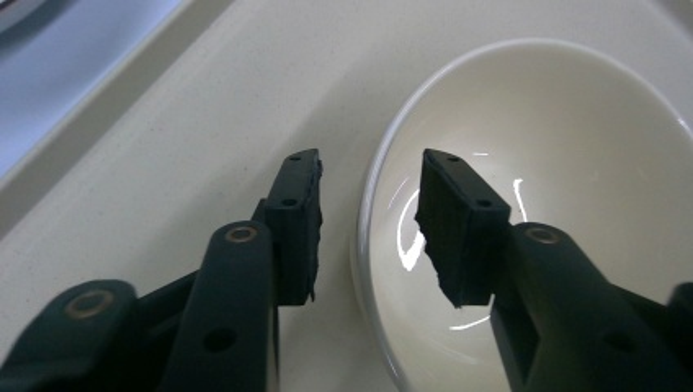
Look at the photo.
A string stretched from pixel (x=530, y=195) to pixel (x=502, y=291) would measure 10cm.
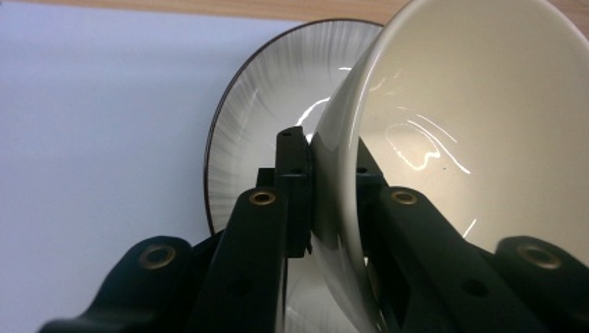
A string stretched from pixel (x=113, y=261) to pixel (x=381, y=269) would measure 12cm.
